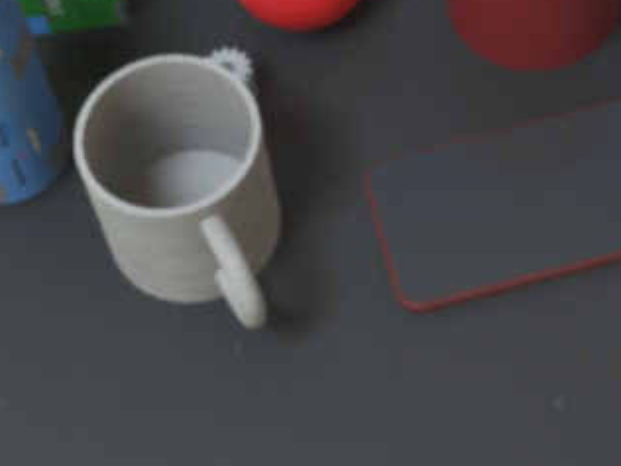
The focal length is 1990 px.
(1) Depth estimate for the phone seen at column 553, row 197, please. Reply in plain English.
Solution: Estimated at 0.827 m.
(2) I need to know: is the mug seen at column 175, row 162 over 2 m from the camera? Answer yes or no.
Solution: no
(3) What's the distance between the mug seen at column 175, row 162 and the phone seen at column 553, row 197? Reply in plain English.
Solution: Straight line: 0.162 m.
(4) How much distance separates the camera from the point at column 494, row 162? Reply in plain English.
Solution: About 0.837 m from the camera.
(5) Find the distance between the point at column 112, row 248 and the camera. Reply in plain English.
Solution: 0.821 m or so.
(6) How far is the point at column 116, row 301 from where the picture was taken? Reply in plain English.
Solution: I'd say 0.832 m.
